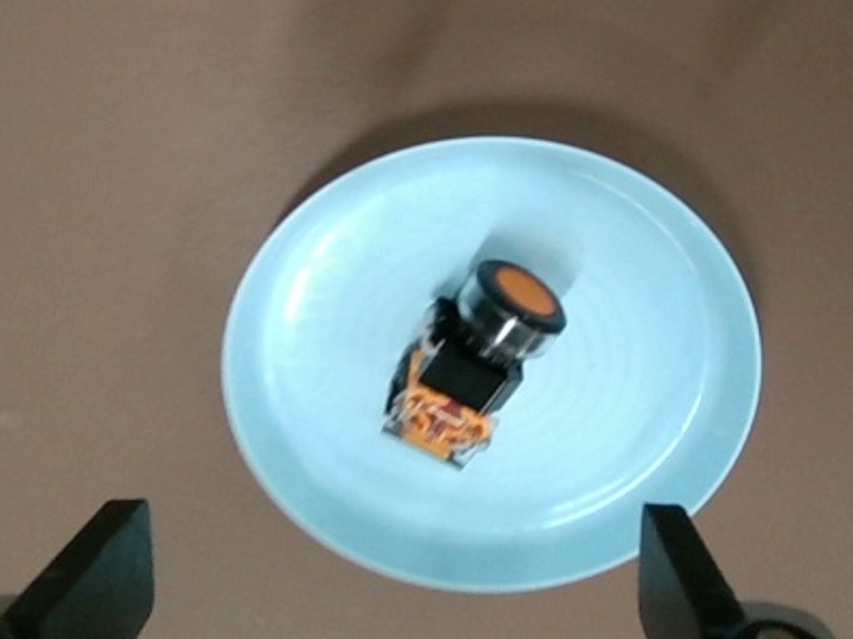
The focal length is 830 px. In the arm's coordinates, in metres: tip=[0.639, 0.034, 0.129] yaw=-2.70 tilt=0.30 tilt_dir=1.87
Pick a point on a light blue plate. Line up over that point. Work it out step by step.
Light blue plate: at (657, 419)
Where the gripper would land: (434, 275)
Offset right in the image ≈ 0.081 m
Offset up in the image ≈ -0.061 m
Image right, in the arm's axes = (cos(yaw), sin(yaw)) = (cos(-2.70), sin(-2.70)) = (-0.904, -0.427)
Image up, in the arm's axes = (-sin(yaw), cos(yaw)) = (0.427, -0.904)
Move = offset right × image right + offset up × image up = 0.081 × (-0.904, -0.427) + (-0.061) × (0.427, -0.904) = (-0.099, 0.021) m
New position = tip + move = (0.639, 0.034) + (-0.099, 0.021) = (0.540, 0.055) m
Distance to move = √((-0.099)² + 0.021²) = 0.101 m
Lined up before moving (within 0.02 m)? 0.101 ≥ 0.02, so no
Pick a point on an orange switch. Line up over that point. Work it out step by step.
Orange switch: at (477, 366)
Where the gripper would land: (434, 275)
Offset right in the image ≈ 0.015 m
Offset up in the image ≈ -0.022 m
Image right, in the arm's axes = (cos(yaw), sin(yaw)) = (cos(-2.70), sin(-2.70)) = (-0.904, -0.427)
Image up, in the arm's axes = (-sin(yaw), cos(yaw)) = (0.427, -0.904)
Move = offset right × image right + offset up × image up = 0.015 × (-0.904, -0.427) + (-0.022) × (0.427, -0.904) = (-0.023, 0.013) m
New position = tip + move = (0.639, 0.034) + (-0.023, 0.013) = (0.616, 0.047) m
Distance to move = √((-0.023)² + 0.013²) = 0.026 m
Lined up before moving (within 0.02 m)? 0.026 ≥ 0.02, so no
